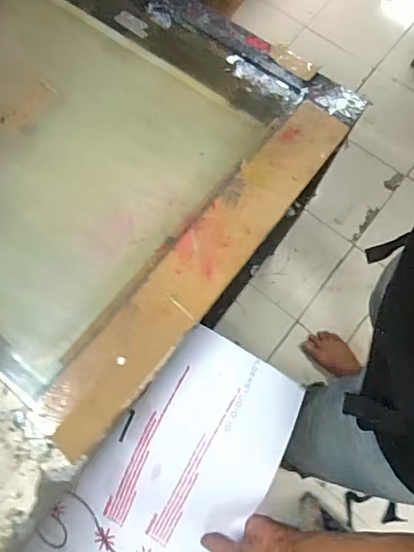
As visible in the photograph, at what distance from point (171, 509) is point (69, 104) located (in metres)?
0.557

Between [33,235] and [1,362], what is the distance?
0.167 meters

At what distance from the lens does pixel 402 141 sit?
1.427 meters

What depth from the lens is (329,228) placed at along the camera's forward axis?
4.506 feet

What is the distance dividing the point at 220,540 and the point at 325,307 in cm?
84.3

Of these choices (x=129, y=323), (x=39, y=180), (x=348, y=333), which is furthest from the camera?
(x=348, y=333)

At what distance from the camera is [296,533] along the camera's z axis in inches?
20.63

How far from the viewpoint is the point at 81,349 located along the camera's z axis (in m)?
0.532

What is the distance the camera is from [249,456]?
23.52 inches

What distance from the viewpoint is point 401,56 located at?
1.439 metres

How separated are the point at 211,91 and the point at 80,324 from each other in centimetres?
37.3

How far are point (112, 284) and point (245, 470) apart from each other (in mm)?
284

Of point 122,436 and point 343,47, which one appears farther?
point 343,47

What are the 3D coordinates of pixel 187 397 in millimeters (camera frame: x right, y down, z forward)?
(-28, 149, 611)

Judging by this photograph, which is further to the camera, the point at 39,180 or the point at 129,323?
the point at 39,180

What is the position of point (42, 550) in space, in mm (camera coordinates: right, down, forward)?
(-226, 363, 661)

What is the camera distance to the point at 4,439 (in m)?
0.517

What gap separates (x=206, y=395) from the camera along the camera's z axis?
2.003 feet

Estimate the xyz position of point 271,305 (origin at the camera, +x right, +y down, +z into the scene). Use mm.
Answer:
(180, 69, 1318)

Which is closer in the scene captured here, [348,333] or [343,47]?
[348,333]

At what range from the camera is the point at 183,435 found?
59.7 cm

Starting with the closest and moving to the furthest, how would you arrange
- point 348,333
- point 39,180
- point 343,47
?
point 39,180 → point 348,333 → point 343,47

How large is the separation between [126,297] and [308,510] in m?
0.915
